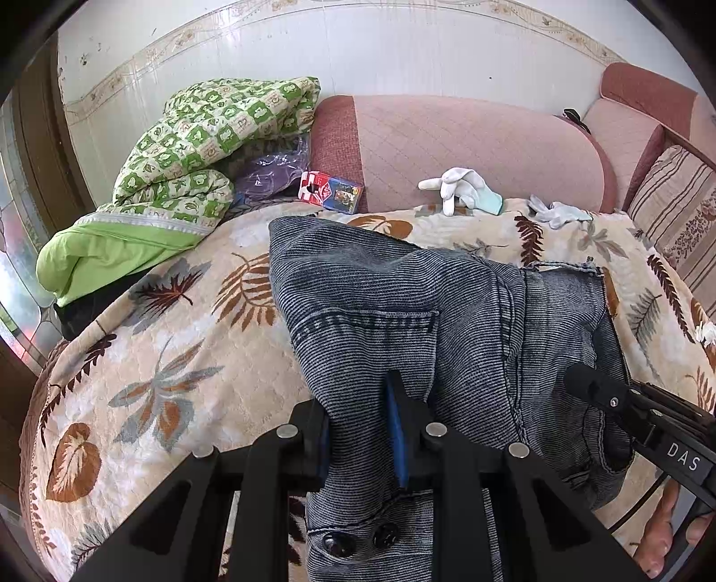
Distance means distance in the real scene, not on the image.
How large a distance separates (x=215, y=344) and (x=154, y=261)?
22.2cm

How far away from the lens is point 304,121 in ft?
1.531

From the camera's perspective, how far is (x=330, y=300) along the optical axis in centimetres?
11.5

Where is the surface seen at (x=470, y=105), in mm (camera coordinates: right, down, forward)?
(248, -443, 442)

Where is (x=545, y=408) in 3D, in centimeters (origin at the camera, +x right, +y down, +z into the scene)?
(10.0, 5.3, 11.4)

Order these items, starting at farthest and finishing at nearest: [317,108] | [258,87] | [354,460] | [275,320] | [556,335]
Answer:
[317,108] → [258,87] → [275,320] → [556,335] → [354,460]

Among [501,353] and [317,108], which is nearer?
[501,353]

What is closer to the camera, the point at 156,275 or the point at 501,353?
the point at 501,353

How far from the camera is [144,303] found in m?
0.342

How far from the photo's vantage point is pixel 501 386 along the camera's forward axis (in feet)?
0.336

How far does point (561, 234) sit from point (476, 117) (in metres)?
0.289

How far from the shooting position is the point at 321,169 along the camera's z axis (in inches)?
18.58

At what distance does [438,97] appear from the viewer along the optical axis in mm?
480

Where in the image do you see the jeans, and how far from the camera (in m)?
[403,314], 0.122 m

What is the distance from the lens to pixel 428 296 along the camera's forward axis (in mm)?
126

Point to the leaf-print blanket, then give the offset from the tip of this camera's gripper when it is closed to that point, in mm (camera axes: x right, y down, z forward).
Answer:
(157, 336), offset (-267, 3, 165)

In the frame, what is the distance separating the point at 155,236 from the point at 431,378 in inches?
17.35

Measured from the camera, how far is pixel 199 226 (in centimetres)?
38.7

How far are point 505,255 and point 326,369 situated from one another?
13.82 inches
